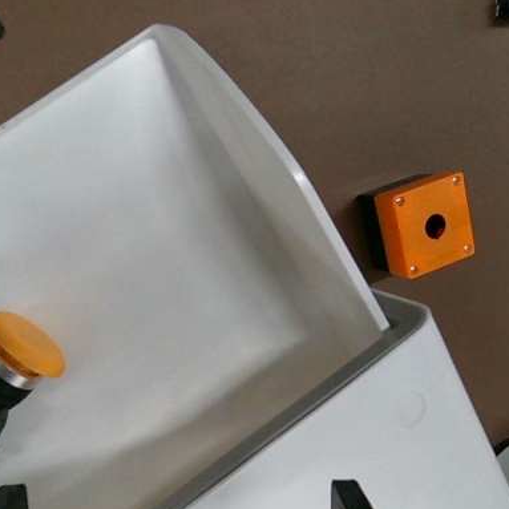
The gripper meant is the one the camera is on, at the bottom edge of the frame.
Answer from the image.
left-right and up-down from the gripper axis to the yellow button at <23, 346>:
left by 0.079 metres; up by 0.037 metres
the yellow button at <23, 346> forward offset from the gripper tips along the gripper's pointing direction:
0.076 metres
